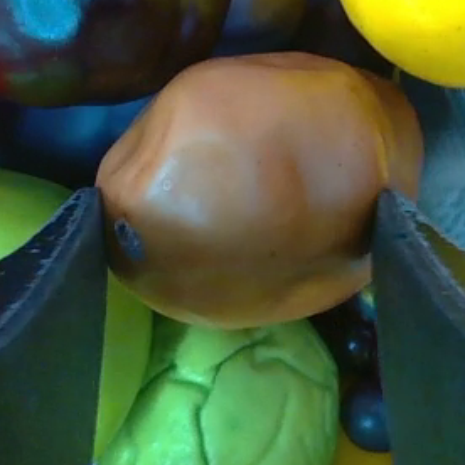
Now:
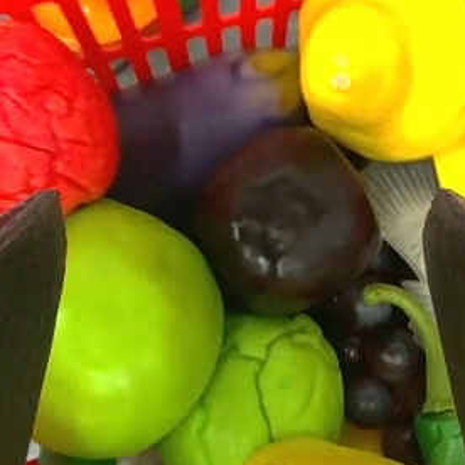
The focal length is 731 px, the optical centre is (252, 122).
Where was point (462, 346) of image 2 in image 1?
on the gripper
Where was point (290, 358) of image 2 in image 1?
[246, 385]
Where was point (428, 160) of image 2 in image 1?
out of view
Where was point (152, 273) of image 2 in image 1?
hidden
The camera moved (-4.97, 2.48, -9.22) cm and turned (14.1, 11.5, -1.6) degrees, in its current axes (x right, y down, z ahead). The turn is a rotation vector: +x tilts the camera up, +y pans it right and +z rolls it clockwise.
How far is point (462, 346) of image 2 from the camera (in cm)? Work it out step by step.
In image 1: it moves with the camera, so can't triangulate
Depth by eye ≈ 12.2 cm
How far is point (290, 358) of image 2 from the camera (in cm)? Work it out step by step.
In image 1: (246, 385)
Lens distortion: small
Without the rotation = (246, 385) rotated by (-14.1, -11.5, 1.6) degrees = (74, 621)
Parallax in y = 621 - 358 = 263 px
Pixels from centre = 621 - 122 = 499 px
Depth = (focal length * move down - pixels from centre * move ahead) / parallax = (731 * 2.48 - 499 * (-9.22)) / 263 = (1812.88 - (-4600.78)) / 263 = 6413.66 / 263 = 24.4 cm
